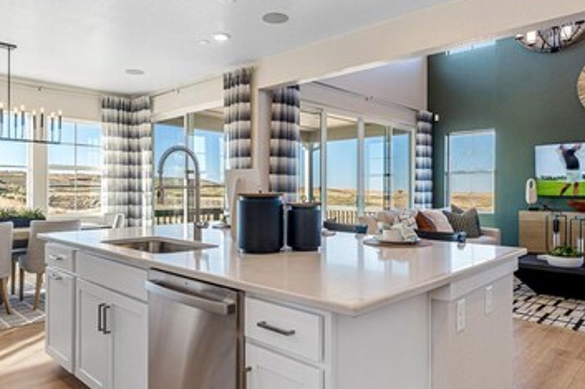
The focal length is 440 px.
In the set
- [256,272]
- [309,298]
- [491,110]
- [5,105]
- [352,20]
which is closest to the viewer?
[309,298]

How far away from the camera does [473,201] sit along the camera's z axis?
7712 millimetres

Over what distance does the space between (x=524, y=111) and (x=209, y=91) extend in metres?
4.98

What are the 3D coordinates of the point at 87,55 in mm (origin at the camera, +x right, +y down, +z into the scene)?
(-2321, -1575, 5033)

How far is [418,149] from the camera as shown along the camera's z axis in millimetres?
7867

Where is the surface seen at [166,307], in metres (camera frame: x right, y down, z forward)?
(-0.52, 0.46, 1.82)

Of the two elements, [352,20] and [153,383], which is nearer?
[153,383]

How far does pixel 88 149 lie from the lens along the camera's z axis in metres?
6.99

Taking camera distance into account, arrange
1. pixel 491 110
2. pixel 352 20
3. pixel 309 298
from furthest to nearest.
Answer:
pixel 491 110
pixel 352 20
pixel 309 298

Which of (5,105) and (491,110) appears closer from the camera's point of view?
(5,105)

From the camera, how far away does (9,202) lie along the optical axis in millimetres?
6193

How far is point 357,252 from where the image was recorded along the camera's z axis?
83.6 inches

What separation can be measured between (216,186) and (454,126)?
442cm

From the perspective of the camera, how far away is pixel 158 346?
1.88 metres

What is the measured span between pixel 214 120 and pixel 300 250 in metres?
4.85

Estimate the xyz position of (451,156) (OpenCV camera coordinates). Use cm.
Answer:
(293, -70, 804)

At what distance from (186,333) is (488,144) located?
7095 millimetres

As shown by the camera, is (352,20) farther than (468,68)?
No

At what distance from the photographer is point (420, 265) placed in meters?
1.78

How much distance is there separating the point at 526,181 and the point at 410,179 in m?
1.88

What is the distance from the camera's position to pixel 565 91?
6.61 meters

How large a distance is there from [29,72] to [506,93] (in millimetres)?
7107

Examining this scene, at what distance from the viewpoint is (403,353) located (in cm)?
156
